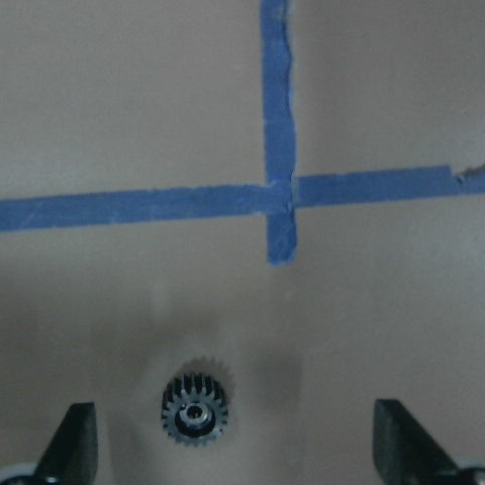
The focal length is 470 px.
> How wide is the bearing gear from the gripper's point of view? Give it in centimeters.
2.2 cm.
